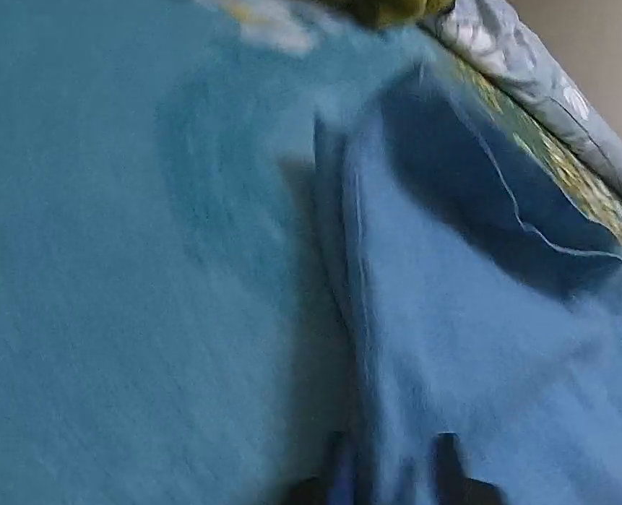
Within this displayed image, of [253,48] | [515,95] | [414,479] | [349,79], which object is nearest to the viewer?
[414,479]

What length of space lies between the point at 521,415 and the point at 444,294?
66 millimetres

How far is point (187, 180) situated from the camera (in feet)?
0.545

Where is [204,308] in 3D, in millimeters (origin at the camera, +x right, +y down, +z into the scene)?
(-34, 17, 140)

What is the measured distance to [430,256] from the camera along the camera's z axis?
0.190 metres

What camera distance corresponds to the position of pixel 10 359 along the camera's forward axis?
9.7cm

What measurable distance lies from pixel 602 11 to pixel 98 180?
3091 millimetres

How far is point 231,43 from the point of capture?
241 millimetres

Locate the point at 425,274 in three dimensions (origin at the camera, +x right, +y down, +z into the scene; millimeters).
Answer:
(48, 9, 180)

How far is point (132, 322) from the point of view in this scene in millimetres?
124

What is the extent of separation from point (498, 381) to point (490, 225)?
92 millimetres

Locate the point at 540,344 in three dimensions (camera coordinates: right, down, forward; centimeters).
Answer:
(11.9, 4.6, 20.6)

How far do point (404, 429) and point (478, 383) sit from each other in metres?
0.063

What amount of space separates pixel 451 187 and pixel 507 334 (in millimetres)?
81

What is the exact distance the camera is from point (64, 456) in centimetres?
9.2

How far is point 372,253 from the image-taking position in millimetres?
153

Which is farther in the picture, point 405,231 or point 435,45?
point 435,45

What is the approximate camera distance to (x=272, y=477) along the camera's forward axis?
0.119 meters

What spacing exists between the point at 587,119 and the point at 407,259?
2.454 feet

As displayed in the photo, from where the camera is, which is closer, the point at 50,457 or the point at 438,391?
the point at 50,457

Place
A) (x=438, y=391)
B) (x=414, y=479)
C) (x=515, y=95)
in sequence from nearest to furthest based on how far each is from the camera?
1. (x=414, y=479)
2. (x=438, y=391)
3. (x=515, y=95)

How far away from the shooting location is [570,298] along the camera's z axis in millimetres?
256

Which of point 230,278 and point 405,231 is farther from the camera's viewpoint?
point 405,231
